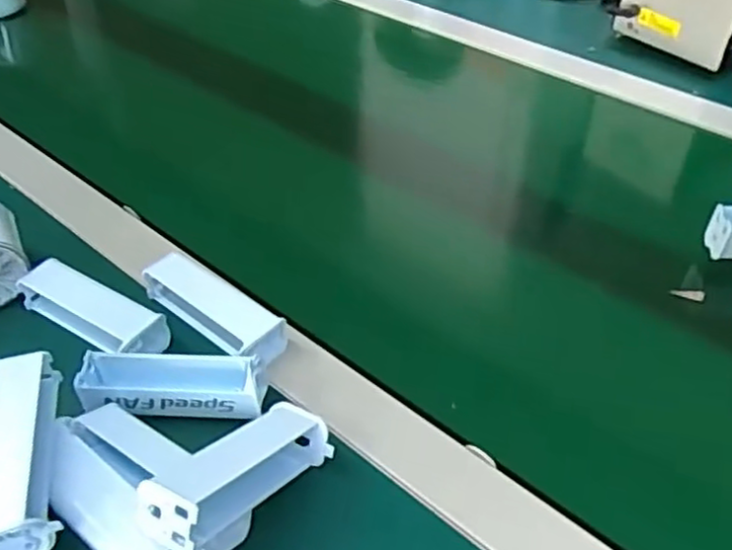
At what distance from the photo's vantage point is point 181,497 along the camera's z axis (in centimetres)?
29.8

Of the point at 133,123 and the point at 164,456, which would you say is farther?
the point at 133,123

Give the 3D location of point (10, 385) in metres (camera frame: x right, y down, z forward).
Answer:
(-0.195, 0.061, 0.378)

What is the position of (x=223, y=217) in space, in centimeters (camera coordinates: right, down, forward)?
(-34.0, -13.7, 165.3)

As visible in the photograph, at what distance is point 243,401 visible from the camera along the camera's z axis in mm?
389

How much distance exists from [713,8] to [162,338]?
0.571 m

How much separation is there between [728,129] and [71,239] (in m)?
0.567

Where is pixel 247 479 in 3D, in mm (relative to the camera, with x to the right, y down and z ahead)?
(-56, 97, 331)

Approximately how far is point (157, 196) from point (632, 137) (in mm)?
993

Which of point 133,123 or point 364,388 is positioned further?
point 133,123

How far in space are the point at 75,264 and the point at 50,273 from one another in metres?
0.024

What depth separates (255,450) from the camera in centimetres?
33.9

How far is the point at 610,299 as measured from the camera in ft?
3.563

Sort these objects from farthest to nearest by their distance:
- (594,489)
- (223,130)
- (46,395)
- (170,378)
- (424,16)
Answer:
(223,130), (594,489), (424,16), (170,378), (46,395)

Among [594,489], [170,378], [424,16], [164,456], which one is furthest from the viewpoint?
[594,489]

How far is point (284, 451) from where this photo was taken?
358 millimetres

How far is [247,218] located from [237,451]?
1.425 metres

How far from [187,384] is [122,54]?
1.095 meters

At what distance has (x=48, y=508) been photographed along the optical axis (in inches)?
13.31

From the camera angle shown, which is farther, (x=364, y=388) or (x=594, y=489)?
(x=594, y=489)

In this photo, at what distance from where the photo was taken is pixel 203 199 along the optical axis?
1574 millimetres

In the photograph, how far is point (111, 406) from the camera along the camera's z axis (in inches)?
15.38

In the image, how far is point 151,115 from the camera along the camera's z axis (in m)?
1.380
